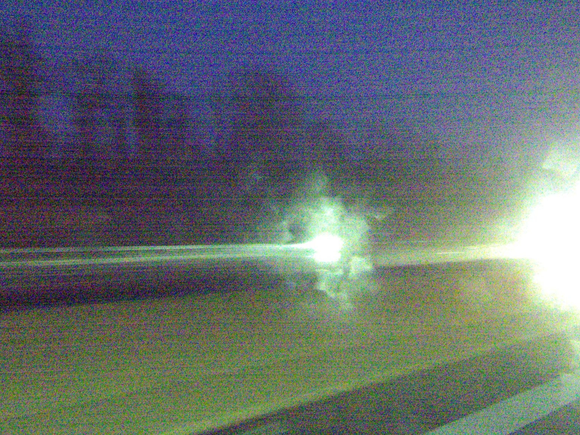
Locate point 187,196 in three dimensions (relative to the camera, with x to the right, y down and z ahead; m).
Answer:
(-11.54, -2.23, 41.16)

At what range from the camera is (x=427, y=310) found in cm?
433

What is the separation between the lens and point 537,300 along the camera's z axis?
18.9 ft

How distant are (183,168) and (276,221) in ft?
45.2

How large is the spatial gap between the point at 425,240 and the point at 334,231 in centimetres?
4740

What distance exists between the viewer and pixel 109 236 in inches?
1354

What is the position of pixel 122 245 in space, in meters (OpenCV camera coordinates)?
(-14.12, 2.27, 30.46)

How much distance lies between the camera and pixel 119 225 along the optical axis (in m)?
36.4

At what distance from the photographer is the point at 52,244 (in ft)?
89.4

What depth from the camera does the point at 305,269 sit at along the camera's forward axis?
5.72 meters

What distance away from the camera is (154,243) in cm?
3220

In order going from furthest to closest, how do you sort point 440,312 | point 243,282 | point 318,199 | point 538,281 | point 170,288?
point 318,199 > point 538,281 > point 440,312 > point 243,282 > point 170,288

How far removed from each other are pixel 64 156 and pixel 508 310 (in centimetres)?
4485

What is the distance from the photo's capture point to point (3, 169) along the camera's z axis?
40.4 metres

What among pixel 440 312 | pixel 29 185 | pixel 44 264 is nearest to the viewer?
pixel 440 312

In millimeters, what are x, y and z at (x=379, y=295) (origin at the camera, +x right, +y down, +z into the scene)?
(930, 778, 3918)

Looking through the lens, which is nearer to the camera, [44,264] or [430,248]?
[430,248]

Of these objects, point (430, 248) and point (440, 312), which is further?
point (430, 248)

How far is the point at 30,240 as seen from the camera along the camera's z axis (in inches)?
1184

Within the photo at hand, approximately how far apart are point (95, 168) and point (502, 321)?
4292cm

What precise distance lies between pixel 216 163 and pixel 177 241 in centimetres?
1114

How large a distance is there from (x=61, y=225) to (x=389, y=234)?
4696 centimetres
